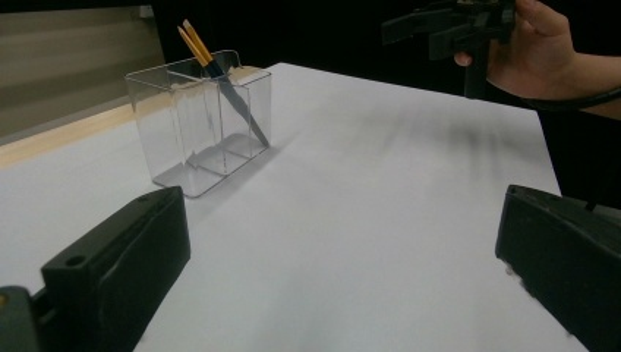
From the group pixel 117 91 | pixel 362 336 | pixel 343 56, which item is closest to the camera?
pixel 362 336

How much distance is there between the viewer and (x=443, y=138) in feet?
1.387

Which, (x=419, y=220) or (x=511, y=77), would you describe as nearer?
(x=419, y=220)

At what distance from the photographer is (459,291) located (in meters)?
0.222

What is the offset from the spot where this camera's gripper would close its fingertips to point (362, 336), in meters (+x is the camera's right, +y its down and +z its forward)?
(0.021, 0.089, 0.076)

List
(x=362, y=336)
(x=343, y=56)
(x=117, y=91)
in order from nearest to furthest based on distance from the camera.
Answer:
1. (x=362, y=336)
2. (x=343, y=56)
3. (x=117, y=91)

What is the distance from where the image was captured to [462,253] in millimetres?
252

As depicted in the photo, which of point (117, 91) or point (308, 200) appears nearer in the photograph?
point (308, 200)

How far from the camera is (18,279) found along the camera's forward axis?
0.207 m

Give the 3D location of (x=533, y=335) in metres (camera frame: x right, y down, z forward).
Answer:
(0.140, 0.099, 0.198)

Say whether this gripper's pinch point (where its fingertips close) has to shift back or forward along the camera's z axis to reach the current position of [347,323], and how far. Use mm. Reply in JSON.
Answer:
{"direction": "forward", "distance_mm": 83}

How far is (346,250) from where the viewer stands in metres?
0.247

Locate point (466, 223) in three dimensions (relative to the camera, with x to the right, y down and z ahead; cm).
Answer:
(13.9, 4.2, 28.3)

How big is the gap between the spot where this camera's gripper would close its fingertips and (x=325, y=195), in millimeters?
191

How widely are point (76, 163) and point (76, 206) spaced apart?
0.249 feet

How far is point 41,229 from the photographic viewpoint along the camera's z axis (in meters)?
0.245

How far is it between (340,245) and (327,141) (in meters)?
0.177

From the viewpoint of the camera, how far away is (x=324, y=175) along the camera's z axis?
333 mm

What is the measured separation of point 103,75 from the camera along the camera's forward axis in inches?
55.89

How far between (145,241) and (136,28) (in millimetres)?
1763

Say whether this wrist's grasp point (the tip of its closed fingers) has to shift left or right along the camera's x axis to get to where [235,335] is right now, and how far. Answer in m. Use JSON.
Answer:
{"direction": "left", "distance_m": 0.054}

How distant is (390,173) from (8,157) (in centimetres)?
43.1

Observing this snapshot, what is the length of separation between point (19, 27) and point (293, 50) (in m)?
0.981

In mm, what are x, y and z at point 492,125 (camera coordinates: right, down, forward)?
(271, -76, 471)

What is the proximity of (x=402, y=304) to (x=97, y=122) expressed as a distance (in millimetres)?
461

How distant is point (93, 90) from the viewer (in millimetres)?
1404

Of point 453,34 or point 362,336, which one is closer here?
point 362,336
